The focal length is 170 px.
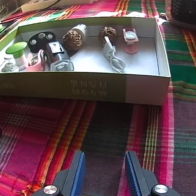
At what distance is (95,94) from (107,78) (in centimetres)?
2.4

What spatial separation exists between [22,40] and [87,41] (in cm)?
13.3

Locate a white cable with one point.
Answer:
(113, 55)

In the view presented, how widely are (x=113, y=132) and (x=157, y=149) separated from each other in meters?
0.040

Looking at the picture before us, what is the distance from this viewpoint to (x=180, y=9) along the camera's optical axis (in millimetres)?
261

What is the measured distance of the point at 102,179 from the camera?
118 mm

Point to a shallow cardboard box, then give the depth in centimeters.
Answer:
[76,90], 16.5 centimeters

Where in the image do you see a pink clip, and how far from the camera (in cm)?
[35, 62], 20.9 cm

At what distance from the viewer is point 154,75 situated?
0.138 m

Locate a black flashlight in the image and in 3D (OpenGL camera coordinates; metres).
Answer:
(59, 55), at (-0.045, 0.050, -0.199)

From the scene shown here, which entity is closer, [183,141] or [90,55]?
[183,141]

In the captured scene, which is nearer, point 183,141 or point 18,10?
point 183,141

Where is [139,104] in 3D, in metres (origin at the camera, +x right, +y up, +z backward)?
(0.041, -0.006, -0.167)

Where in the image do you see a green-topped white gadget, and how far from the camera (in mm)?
(16,48), 217 mm

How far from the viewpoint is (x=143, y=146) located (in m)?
0.135

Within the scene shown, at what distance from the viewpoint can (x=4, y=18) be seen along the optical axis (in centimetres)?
52.6

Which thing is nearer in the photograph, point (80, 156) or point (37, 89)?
point (80, 156)

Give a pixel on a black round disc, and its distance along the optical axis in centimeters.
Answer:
(42,38), 25.0 centimeters

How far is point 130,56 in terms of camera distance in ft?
0.732

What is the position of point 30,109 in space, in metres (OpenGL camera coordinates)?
(-0.073, -0.012, -0.177)

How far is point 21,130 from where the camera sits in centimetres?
15.8

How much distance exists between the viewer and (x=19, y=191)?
0.114 metres

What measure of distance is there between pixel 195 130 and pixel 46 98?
155mm
